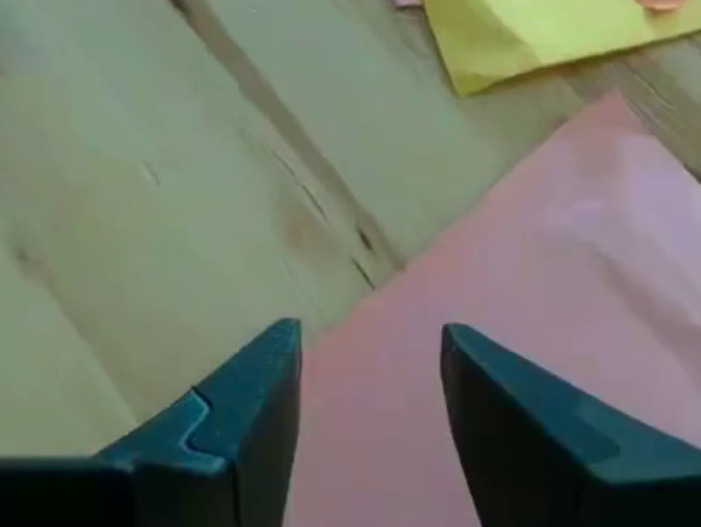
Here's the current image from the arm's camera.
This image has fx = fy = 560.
Measured from the camera, the closer of the point at (x=322, y=498) and the point at (x=514, y=503) is the point at (x=514, y=503).
The camera is separated from the point at (x=57, y=354) by 16.7 centimetres.
A string stretched from the point at (x=28, y=167) to the point at (x=212, y=68) would measure 7.0 centimetres.
The image puts the point at (x=28, y=167) at a depth of 18.0 centimetres.
Measured from the camera, the point at (x=212, y=68) is 19.1 centimetres away.
The camera depth at the point at (x=570, y=243) is 18.1 centimetres.
The range from the camera to the point at (x=350, y=115) is 18.9 centimetres.
The actual distance between the point at (x=350, y=115) and the point at (x=57, y=354) is close to 12.0 centimetres.
